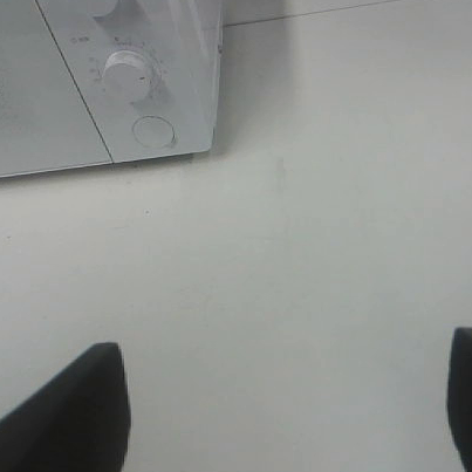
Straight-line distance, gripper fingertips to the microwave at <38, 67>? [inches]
~15.9 in
